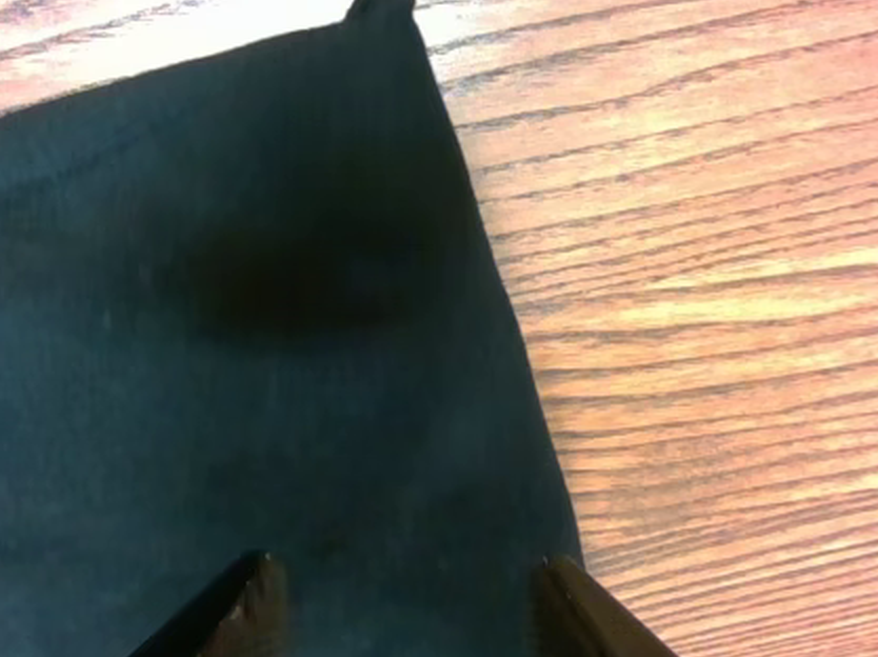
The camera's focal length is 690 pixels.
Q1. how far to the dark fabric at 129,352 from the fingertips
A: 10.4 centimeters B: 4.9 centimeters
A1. A

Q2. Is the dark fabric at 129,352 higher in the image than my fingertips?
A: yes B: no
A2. A

